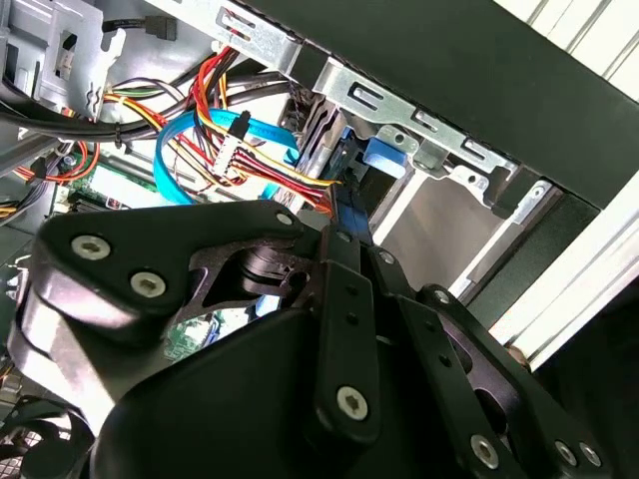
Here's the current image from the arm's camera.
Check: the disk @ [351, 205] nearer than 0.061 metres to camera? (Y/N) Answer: N
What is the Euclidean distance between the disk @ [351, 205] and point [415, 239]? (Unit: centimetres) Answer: 14.1 centimetres
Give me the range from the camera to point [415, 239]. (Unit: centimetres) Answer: 27.8 centimetres
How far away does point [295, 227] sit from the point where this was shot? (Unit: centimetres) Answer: 11.4 centimetres
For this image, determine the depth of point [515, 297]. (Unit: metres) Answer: 0.175 metres
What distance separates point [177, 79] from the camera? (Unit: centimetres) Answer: 28.4 centimetres
